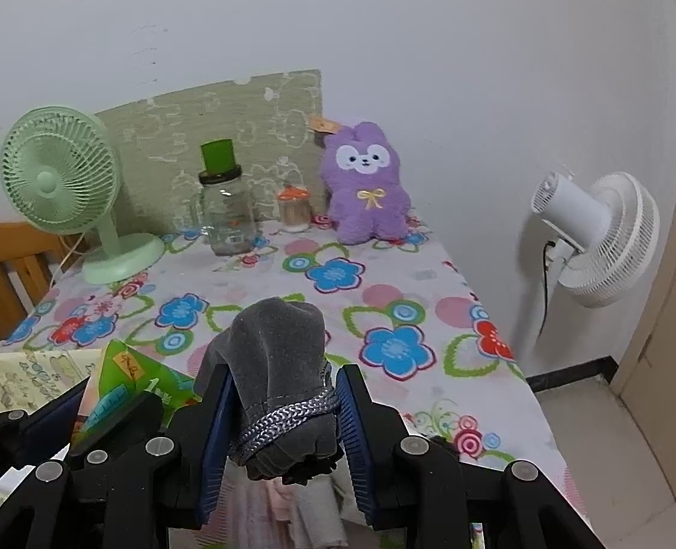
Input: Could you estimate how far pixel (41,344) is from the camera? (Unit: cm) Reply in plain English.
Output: From where the picture was taken, pixel (41,344) is about 40.9 centimeters away.
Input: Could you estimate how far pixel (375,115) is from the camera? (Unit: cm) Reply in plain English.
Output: From where the picture was taken, pixel (375,115) is about 64.8 centimeters away.
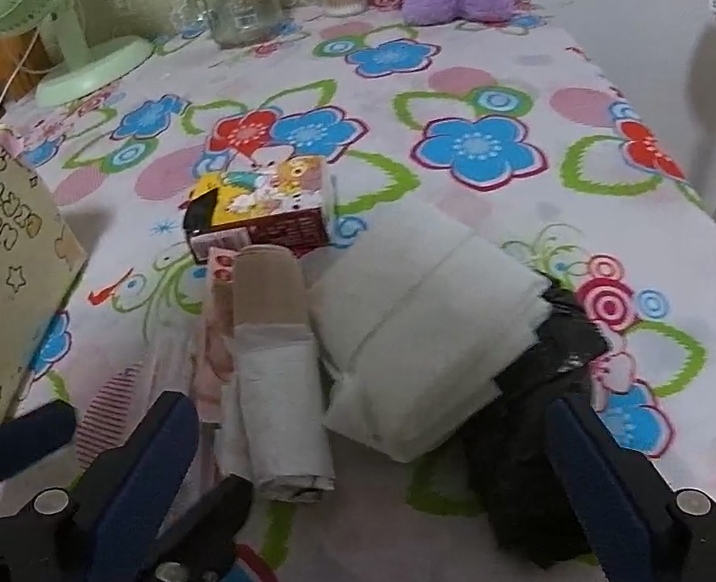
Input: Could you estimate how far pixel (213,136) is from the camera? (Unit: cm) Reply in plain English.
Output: From where the picture was taken, pixel (213,136) is about 34.5 centimeters away.
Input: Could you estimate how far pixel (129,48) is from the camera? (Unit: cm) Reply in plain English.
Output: From where the picture was taken, pixel (129,48) is about 52.8 centimeters away.
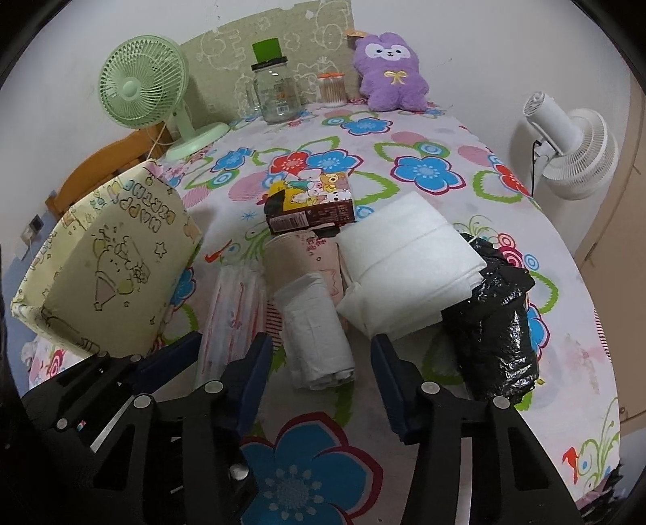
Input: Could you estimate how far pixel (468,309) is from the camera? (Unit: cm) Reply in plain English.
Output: From where the picture was taken, pixel (468,309) is about 11.0 centimeters away.
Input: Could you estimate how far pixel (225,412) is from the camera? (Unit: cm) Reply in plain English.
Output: From where the picture was taken, pixel (225,412) is about 6.9 centimeters away.
